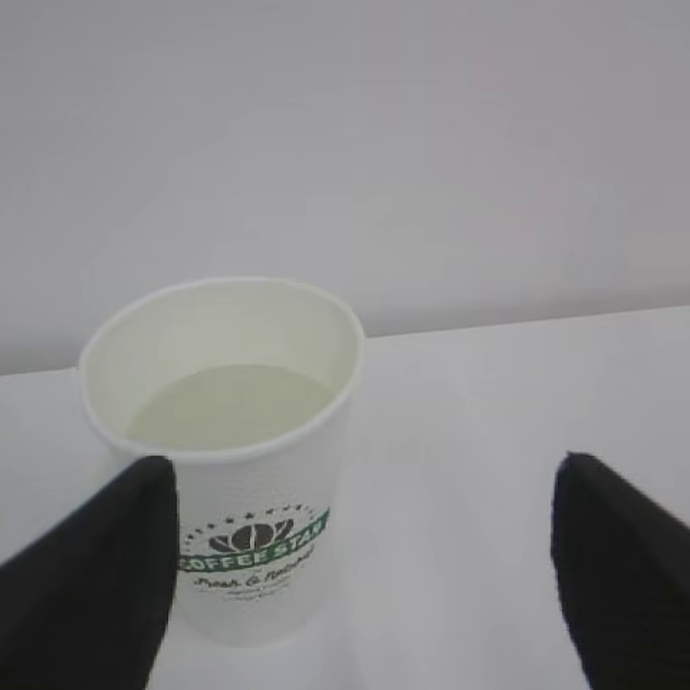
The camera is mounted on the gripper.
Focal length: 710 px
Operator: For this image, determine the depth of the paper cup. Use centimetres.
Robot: 20.4 cm
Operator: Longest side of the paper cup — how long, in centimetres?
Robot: 12.3 cm
